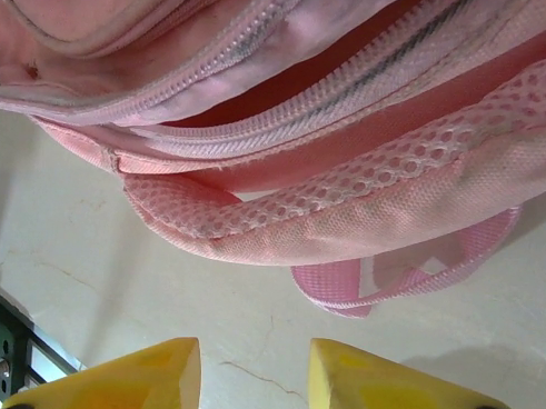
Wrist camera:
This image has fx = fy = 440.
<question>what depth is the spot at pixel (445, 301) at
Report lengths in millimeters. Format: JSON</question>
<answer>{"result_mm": 148}</answer>
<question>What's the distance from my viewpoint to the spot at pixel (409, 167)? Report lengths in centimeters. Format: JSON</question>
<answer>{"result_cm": 9.0}</answer>
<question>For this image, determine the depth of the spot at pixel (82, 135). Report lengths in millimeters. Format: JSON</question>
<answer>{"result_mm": 130}</answer>
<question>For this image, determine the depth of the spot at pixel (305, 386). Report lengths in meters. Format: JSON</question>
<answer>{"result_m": 0.182}</answer>
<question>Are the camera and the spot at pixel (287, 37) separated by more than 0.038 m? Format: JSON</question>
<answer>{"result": true}</answer>
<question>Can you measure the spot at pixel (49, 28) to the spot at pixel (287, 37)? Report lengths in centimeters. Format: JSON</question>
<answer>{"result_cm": 10.2}</answer>
